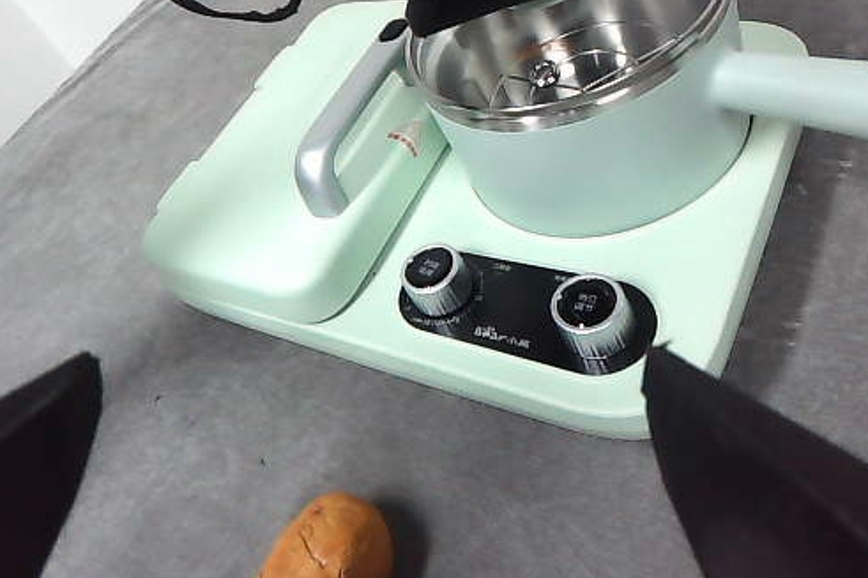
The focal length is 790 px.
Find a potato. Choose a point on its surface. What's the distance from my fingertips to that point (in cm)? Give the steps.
Where the fingertips would meet: at (377, 376), depth ~ 12.3 cm
Potato: at (327, 562), depth ~ 35.4 cm
Forward = object depth - fingertip depth = 35.4 - 12.3 = 23.1 cm
Right of the fingertips ~ -2.0 cm
Down from the fingertips ~ 13.7 cm
Total distance = sqrt(forward**2 + right**2 + down**2) = sqrt(23.1**2 + (-2.0)**2 + 13.7**2) = 26.9 cm
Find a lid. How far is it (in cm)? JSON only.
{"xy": [536, 64], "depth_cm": 42.5}
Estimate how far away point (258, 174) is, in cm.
50.9
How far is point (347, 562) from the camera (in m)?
0.35
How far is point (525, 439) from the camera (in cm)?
40.4
